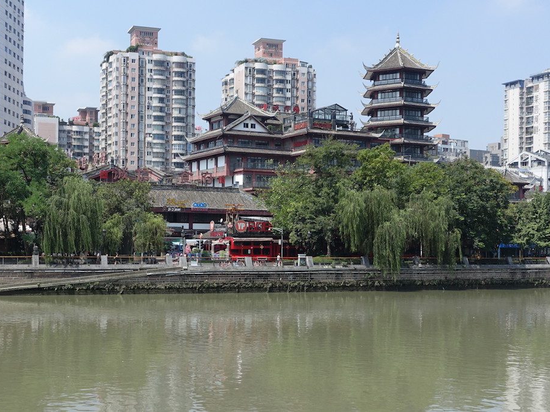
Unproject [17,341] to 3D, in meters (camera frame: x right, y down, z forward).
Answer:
(-8.48, 4.48, 24.74)

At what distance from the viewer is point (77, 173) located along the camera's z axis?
154 ft

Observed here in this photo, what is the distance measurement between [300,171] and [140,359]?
26528 mm

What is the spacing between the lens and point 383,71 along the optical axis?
70.8 metres

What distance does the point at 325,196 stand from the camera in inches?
1765

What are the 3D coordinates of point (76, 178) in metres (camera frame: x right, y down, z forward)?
(-10.79, -1.51, 40.78)

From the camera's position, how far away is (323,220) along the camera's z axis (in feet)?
144

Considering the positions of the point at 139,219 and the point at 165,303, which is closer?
the point at 165,303

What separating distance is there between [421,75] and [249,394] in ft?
189

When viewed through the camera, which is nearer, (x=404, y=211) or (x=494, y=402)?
(x=494, y=402)

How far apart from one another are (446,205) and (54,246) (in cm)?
2226

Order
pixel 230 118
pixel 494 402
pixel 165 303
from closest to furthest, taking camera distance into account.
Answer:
pixel 494 402 < pixel 165 303 < pixel 230 118

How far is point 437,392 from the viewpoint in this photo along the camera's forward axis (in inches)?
752

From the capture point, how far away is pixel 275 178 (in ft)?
165

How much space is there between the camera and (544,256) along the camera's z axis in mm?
57089

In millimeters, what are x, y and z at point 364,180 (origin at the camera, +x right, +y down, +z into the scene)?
(5519, -1604, 46649)

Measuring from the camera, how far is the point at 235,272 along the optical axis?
40098 mm

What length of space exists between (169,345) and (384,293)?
19.6 metres

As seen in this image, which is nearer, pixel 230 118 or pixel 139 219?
pixel 139 219

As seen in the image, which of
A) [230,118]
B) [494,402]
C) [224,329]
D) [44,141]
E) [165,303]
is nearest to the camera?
[494,402]

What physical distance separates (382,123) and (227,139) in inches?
601

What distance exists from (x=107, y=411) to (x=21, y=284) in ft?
70.7

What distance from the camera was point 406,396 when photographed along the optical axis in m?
18.6
